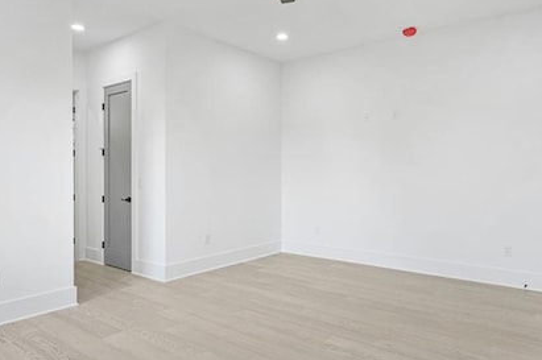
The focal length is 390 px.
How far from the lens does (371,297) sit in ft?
12.8

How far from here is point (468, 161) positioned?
4.43m

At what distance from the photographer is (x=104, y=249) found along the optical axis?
542cm

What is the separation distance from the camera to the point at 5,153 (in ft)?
11.0

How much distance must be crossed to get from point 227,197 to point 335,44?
2.52m

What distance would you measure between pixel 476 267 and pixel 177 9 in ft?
14.2

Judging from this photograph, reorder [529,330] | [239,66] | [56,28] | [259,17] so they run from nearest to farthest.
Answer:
1. [529,330]
2. [56,28]
3. [259,17]
4. [239,66]

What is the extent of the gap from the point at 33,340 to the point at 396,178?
409 cm

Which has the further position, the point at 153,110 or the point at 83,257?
the point at 83,257

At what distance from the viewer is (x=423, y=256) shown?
4.76 meters

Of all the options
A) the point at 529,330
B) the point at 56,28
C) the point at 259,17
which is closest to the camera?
the point at 529,330

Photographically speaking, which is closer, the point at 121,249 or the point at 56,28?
the point at 56,28

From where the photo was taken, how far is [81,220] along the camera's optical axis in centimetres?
571

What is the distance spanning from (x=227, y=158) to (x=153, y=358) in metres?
3.05

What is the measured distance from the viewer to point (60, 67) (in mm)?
3648

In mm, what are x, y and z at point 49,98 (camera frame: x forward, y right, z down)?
(3589, -1949, -724)

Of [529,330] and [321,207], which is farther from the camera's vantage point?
[321,207]

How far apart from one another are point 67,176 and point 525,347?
4.00m

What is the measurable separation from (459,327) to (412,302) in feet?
2.08

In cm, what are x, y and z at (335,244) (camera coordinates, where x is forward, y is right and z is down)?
(559, 93, 92)

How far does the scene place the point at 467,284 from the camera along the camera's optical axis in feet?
14.0

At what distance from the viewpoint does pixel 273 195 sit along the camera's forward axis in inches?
240

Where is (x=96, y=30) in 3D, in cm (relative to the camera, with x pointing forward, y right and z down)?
(479, -205, -177)
